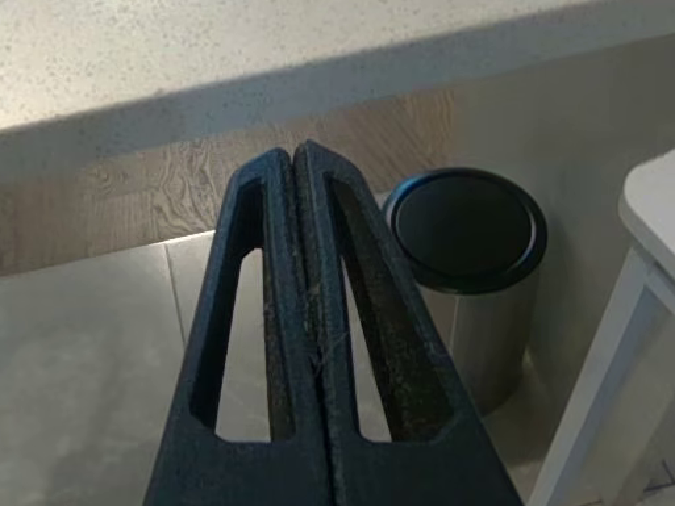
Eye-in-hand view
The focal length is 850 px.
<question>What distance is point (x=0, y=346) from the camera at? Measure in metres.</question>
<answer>1.295</answer>
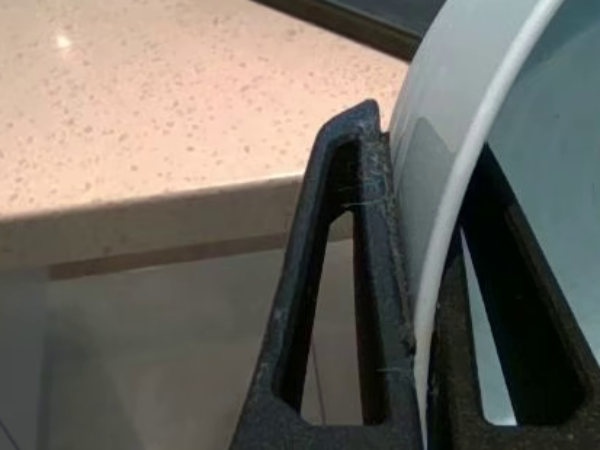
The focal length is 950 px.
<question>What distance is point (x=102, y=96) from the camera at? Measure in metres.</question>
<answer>0.459</answer>
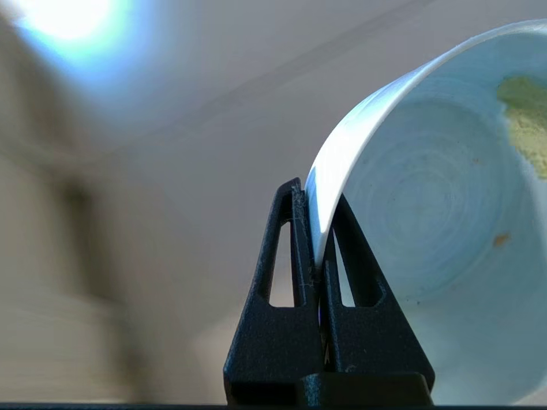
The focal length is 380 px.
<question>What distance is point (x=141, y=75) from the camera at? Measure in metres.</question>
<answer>0.464</answer>
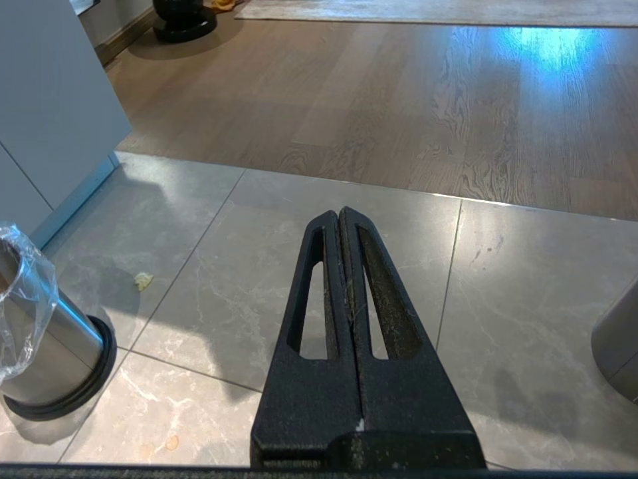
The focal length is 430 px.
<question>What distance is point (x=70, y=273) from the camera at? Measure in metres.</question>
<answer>1.003</answer>
